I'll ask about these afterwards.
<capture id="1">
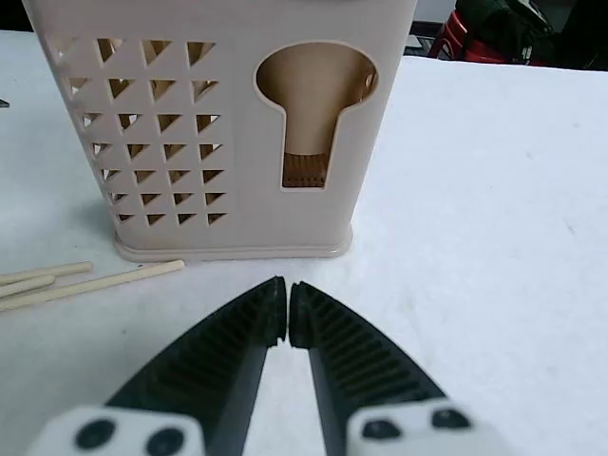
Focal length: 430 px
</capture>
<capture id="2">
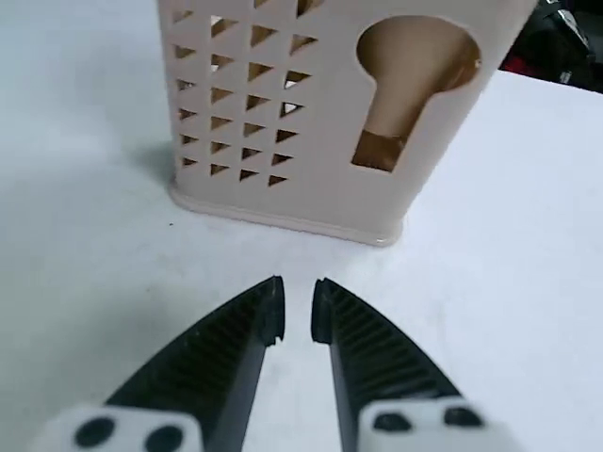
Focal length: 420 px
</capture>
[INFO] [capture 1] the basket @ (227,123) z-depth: 7.2 in
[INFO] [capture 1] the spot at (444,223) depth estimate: 11.4 in
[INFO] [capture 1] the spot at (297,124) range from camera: 7.5 in
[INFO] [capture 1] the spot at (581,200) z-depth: 12.6 in
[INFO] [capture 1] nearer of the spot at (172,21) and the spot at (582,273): the spot at (172,21)
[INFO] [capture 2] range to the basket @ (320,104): 6.9 in
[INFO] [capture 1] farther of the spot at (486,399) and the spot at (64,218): the spot at (64,218)
